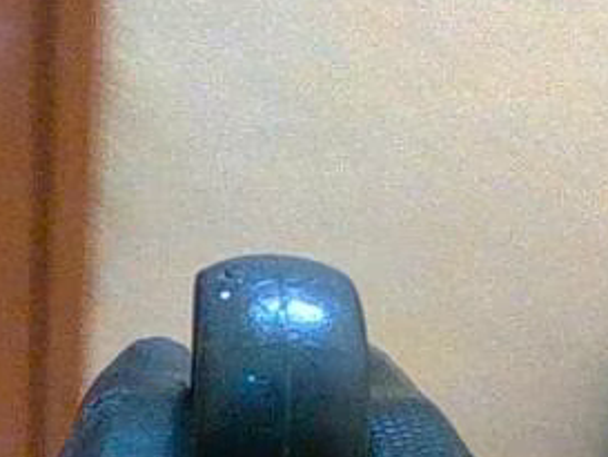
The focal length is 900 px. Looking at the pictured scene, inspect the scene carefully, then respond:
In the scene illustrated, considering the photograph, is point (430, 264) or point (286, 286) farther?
point (430, 264)

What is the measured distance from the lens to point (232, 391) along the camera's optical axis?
67 millimetres

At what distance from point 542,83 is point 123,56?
278mm

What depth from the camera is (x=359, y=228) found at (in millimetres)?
663

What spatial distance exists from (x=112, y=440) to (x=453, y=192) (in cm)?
60.3

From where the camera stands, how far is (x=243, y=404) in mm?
66

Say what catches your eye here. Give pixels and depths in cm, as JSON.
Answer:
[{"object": "dustpan handle", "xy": [281, 382], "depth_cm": 6.7}]

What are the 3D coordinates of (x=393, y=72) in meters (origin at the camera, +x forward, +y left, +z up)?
(0.623, -0.056, 0.101)

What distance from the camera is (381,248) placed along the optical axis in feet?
2.199

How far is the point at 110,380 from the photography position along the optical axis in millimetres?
78

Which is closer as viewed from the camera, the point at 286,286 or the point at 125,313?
the point at 286,286

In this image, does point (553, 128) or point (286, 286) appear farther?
point (553, 128)

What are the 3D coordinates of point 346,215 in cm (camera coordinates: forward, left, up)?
(65.9, -2.8, 0.8)

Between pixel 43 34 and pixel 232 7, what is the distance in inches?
4.87

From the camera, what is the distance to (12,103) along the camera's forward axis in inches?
22.89

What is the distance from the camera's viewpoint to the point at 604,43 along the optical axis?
630 millimetres

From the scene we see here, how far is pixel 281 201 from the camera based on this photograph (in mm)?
654

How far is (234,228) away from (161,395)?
587 millimetres
